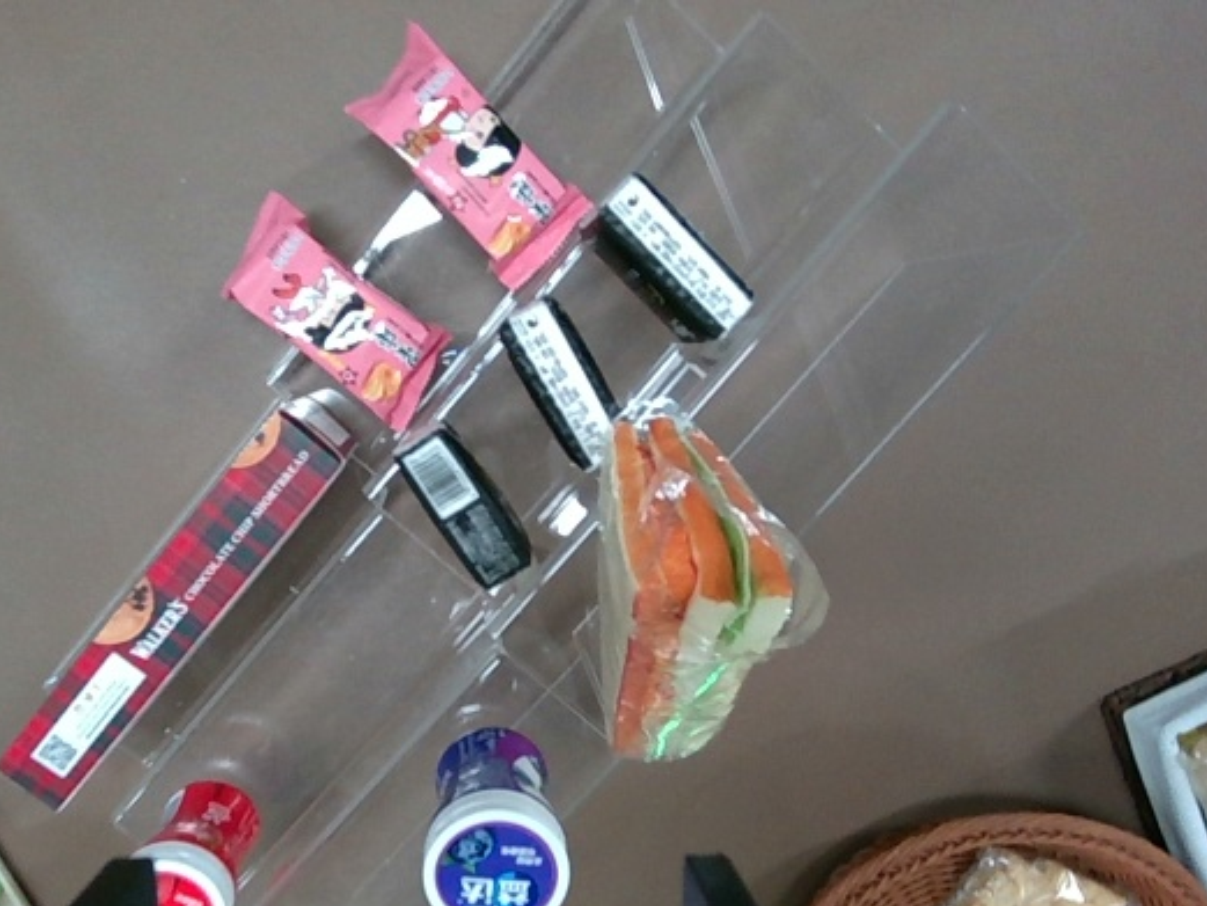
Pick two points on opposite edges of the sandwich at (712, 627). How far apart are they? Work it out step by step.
Real size: about 11.6 cm
Endpoints: (712, 443), (712, 733)
Size in the image = 733 - 443 = 290 px
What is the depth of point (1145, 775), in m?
0.545
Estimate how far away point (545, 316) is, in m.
0.371
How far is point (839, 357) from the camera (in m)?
0.519
